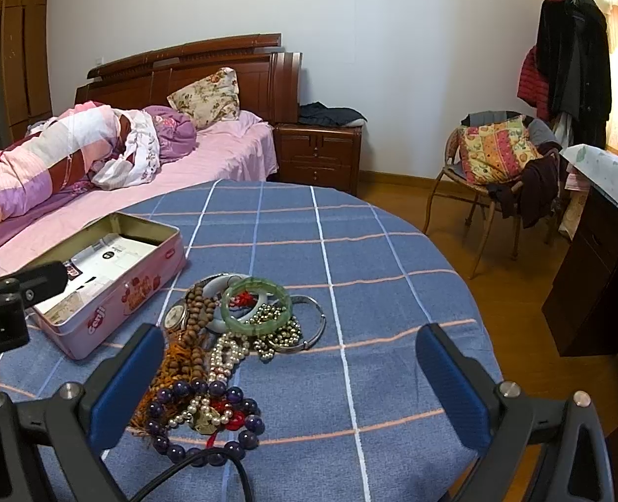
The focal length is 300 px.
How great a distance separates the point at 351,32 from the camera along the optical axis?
63.99 inches

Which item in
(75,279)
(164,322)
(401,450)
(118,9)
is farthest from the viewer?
(118,9)

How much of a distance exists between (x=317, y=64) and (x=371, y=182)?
944mm

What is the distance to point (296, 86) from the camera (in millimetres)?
1673

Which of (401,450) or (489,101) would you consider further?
(489,101)

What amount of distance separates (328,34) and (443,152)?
1.166 meters

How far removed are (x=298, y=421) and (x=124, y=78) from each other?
101.90 inches

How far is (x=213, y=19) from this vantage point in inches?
64.11

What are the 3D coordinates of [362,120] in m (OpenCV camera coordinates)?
(0.343, -0.814, 1.757)

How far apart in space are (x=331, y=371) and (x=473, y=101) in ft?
7.306

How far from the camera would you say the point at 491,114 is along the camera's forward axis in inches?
51.35

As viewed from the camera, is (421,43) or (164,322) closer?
(164,322)

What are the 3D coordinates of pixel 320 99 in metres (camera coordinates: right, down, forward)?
(0.091, -1.046, 1.924)

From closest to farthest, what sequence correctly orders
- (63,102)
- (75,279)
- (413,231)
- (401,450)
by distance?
(401,450) → (75,279) → (413,231) → (63,102)

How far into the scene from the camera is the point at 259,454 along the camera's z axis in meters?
0.175

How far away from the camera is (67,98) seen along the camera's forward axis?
2.006 m

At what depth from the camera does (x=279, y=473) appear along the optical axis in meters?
0.162

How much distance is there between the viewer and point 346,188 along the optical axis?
183.4 centimetres

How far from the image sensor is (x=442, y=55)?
1608 mm

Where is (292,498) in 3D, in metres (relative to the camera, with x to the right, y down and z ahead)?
(-0.007, 0.158, 0.146)

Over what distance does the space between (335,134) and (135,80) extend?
158.6 cm

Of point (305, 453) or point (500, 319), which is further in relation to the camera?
point (500, 319)

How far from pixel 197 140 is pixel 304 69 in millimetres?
937
